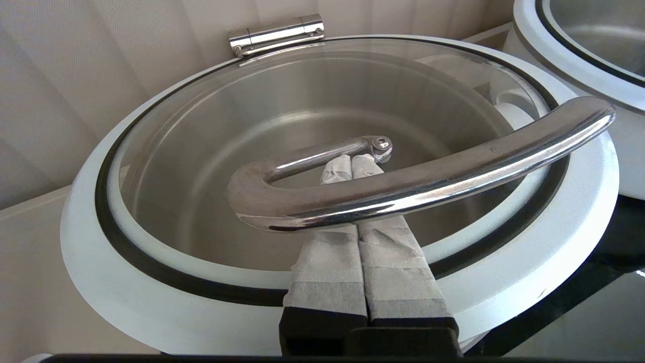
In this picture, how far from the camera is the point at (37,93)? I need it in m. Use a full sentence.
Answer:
Relative to the camera, the point at (37,93) sits at a depth of 0.346 metres.
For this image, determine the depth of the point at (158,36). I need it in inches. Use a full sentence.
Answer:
The camera sees the point at (158,36) at a depth of 14.1 inches.
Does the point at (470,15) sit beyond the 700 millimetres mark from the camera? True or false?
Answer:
False
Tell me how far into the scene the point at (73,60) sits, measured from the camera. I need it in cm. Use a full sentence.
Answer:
From the lens, the point at (73,60) is about 34.0 centimetres away.
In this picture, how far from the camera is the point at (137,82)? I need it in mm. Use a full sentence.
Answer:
The range from the camera to the point at (137,82) is 379 millimetres.
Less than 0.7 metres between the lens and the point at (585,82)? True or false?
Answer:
True
